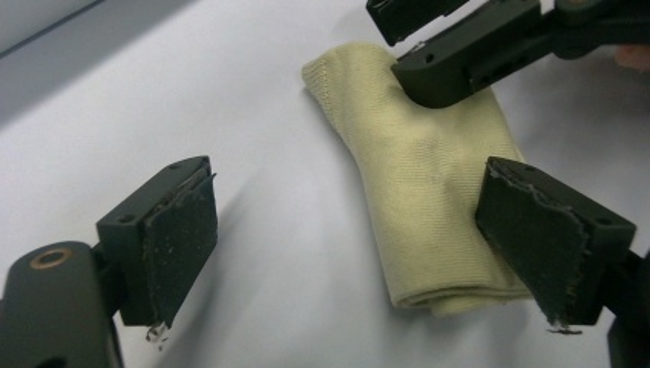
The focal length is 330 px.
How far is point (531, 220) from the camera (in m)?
0.070
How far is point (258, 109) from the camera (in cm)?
13.2
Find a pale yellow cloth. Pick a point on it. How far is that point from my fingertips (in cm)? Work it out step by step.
Where the fingertips would meet: pixel (339, 169), depth ~ 10.8 cm
Pale yellow cloth: pixel (420, 149), depth ~ 9.9 cm
Forward = object depth - fingertip depth = 9.9 - 10.8 = -0.9 cm
Right of the fingertips ~ 2.4 cm
Down from the fingertips ~ -0.6 cm
Straight-line distance = sqrt(forward**2 + right**2 + down**2) = sqrt((-0.9)**2 + 2.4**2 + (-0.6)**2) = 2.6 cm
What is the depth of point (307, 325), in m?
0.100
